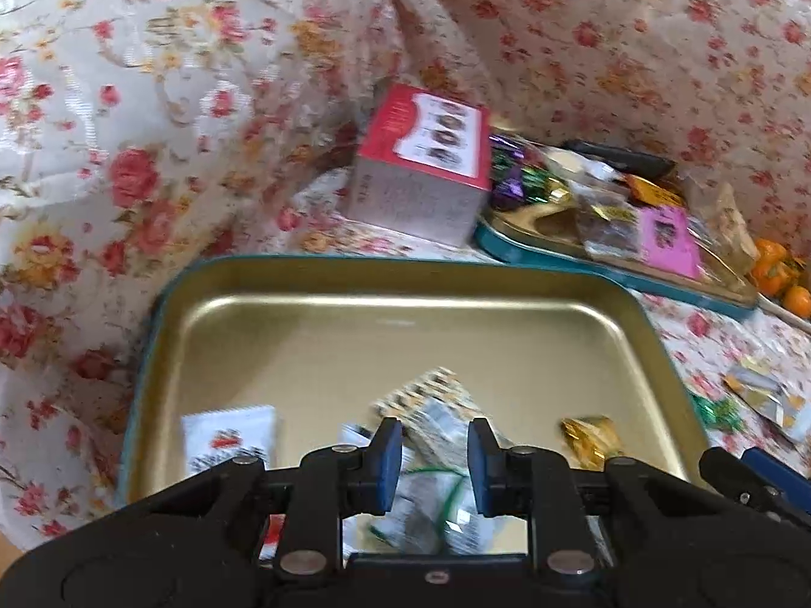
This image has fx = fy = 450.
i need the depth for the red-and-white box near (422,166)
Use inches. 12.2 inches.
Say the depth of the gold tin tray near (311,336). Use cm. 26.4 centimetres.
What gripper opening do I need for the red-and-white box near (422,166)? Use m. 0.097 metres.
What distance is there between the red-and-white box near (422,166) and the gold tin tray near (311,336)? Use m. 0.144 metres.
